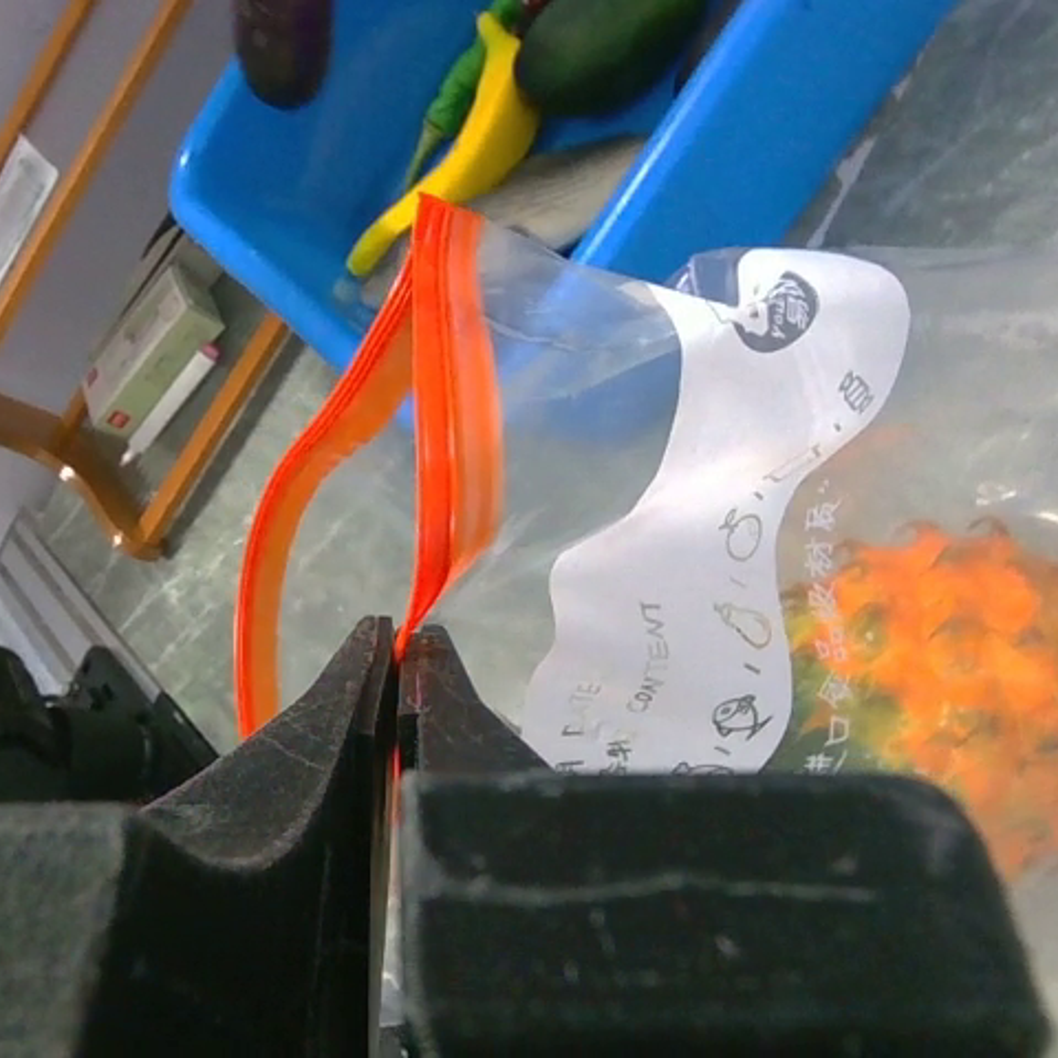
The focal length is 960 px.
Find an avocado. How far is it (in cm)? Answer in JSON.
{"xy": [600, 45], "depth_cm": 45.3}
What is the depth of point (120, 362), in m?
0.654
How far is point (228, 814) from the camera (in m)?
0.080
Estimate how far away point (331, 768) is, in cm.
9.2
